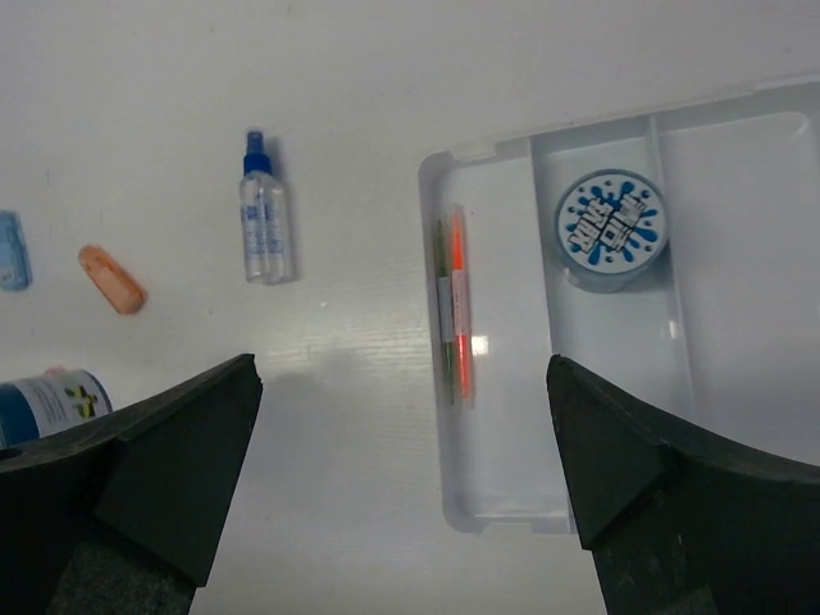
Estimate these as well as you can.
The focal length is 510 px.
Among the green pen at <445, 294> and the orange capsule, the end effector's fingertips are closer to the green pen.
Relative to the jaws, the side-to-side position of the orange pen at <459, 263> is 33 millimetres right.
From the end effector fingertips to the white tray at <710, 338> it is 264 millimetres.
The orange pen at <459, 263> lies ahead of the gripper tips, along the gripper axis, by 184 millimetres.
